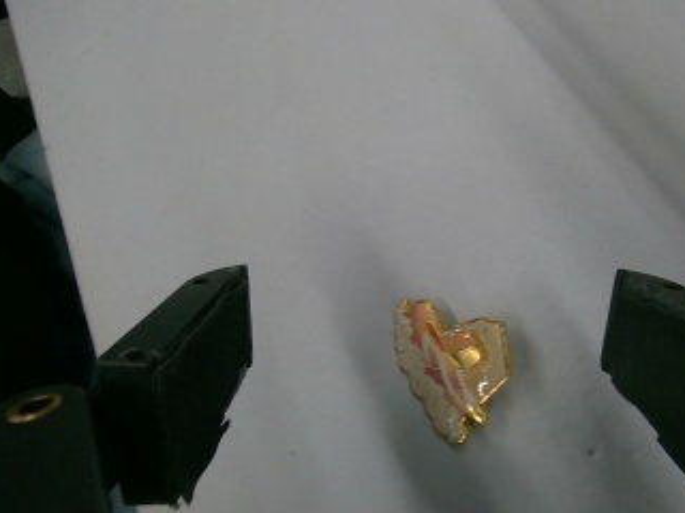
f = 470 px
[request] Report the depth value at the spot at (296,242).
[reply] 152 mm
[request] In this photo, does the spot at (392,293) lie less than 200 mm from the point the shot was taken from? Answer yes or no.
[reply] yes
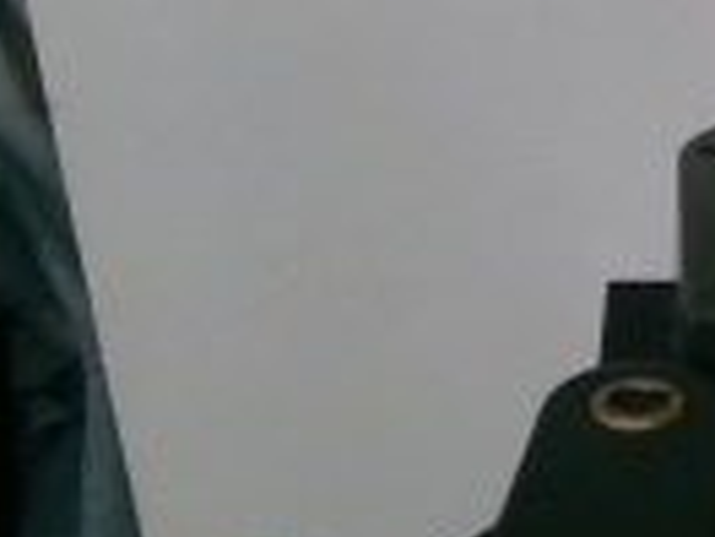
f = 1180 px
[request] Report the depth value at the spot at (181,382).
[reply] 265 mm
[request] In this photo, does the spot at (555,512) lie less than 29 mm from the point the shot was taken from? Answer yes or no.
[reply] no
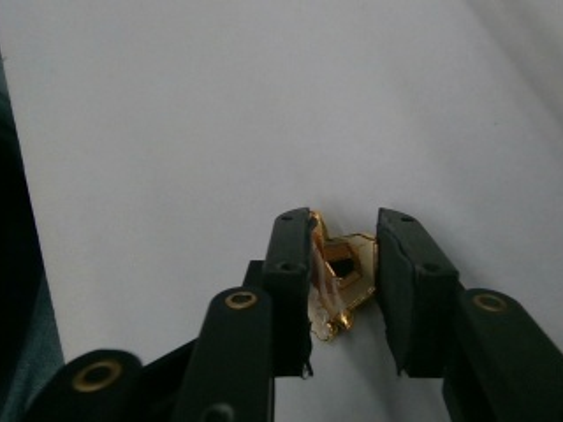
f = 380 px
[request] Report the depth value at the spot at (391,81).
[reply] 125 mm
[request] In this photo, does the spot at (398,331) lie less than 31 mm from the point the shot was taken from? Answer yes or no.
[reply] no
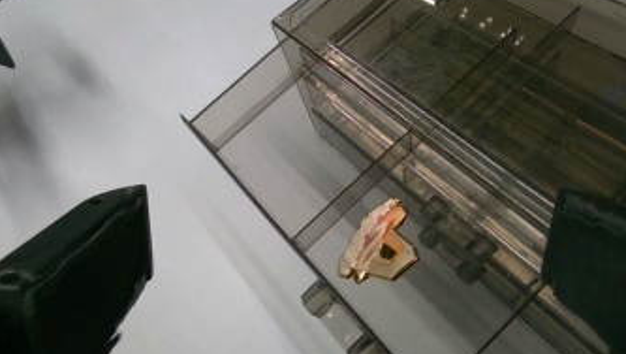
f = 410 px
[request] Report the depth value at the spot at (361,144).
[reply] 219 mm
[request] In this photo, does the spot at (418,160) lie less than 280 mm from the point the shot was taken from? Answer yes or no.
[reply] yes
